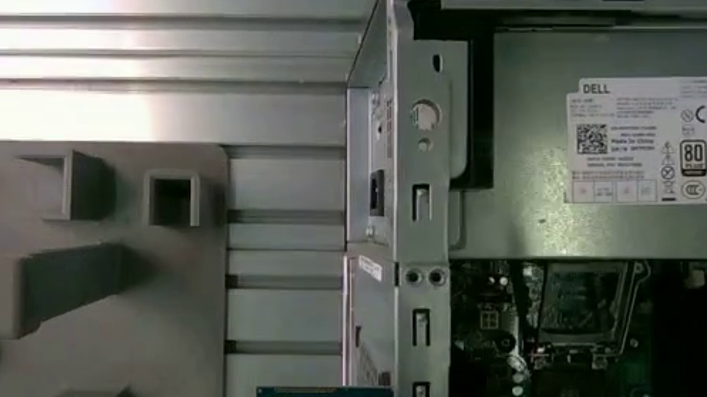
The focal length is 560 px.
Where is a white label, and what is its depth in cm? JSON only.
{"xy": [652, 140], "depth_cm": 18.5}
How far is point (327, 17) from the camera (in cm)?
34.6
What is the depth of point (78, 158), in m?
0.31
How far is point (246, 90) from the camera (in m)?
0.35
